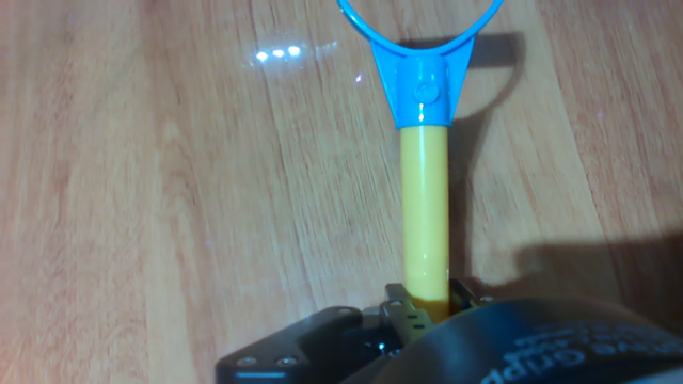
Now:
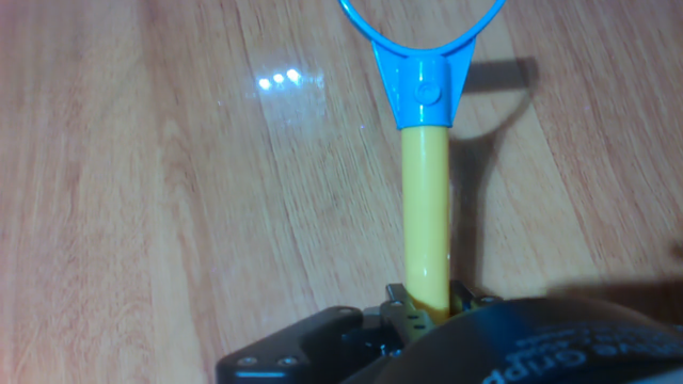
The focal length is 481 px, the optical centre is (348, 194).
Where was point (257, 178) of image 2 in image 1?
[266, 195]
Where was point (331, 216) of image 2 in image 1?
[345, 243]
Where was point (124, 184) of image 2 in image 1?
[118, 190]
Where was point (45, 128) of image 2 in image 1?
[30, 120]
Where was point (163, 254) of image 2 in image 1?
[160, 273]
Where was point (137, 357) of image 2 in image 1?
out of view
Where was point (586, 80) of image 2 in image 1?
[633, 111]
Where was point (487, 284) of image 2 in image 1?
hidden
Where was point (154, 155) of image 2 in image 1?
[151, 160]
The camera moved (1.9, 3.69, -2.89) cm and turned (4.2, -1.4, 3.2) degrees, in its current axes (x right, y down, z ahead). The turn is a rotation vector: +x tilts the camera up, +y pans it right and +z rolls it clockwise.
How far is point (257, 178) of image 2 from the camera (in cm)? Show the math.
In image 1: (266, 195)
Lens distortion: small
Corrected for the turn = (266, 195) rotated by (-4.2, 1.4, -3.2) degrees = (279, 234)
Shift in y = 234 - 178 = 56 px
Pixels from centre = 234 - 194 = 40 px
Depth = (focal length × move down - pixels from centre × move ahead) / shift = (481 × 3.69 - 40 × (-2.89)) / 56 = (1774.89 - (-115.6)) / 56 = 1890.49 / 56 = 33.8 cm
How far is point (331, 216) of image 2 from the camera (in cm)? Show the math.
In image 1: (345, 243)
Lens distortion: small
Corrected for the turn = (345, 243) rotated by (-4.2, 1.4, -3.2) degrees = (361, 279)
Shift in y = 279 - 216 = 63 px
Pixels from centre = 279 - 194 = 85 px
Depth = (focal length × move down - pixels from centre × move ahead) / shift = (481 × 3.69 - 85 × (-2.89)) / 63 = (1774.89 - (-245.65)) / 63 = 2020.54 / 63 = 32.1 cm
